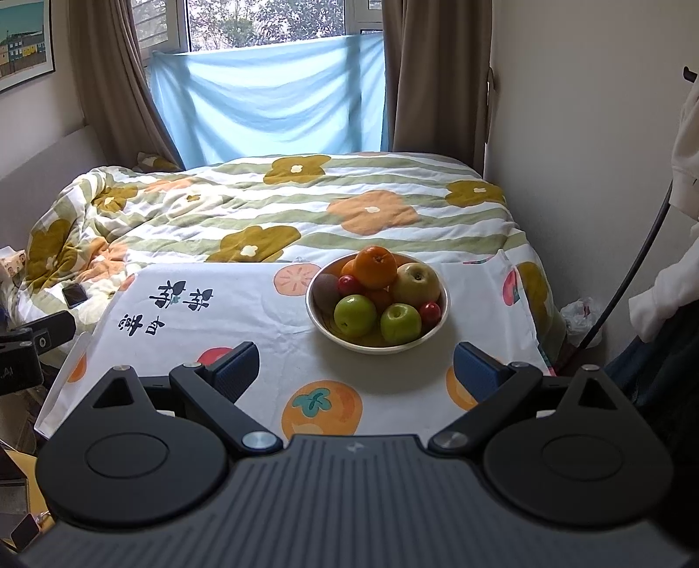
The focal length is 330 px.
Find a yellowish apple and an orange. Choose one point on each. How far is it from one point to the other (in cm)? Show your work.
Yellowish apple: at (418, 279), depth ≈ 43.6 cm
Orange: at (375, 267), depth ≈ 42.1 cm
Gap across the image ≈ 6.2 cm
Depth gap = 43.6 − 42.1 = 1.5 cm
Straight-line distance = √(gap across the image² + depth gap²) = √(6.2² + 1.5²) = 6.4 cm
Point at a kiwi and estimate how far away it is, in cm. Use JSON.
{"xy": [327, 285], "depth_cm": 45.2}
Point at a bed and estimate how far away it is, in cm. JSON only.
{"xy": [305, 205], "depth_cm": 109.6}
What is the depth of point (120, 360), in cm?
39.3
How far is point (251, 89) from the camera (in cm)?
147.7
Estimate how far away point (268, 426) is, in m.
0.34
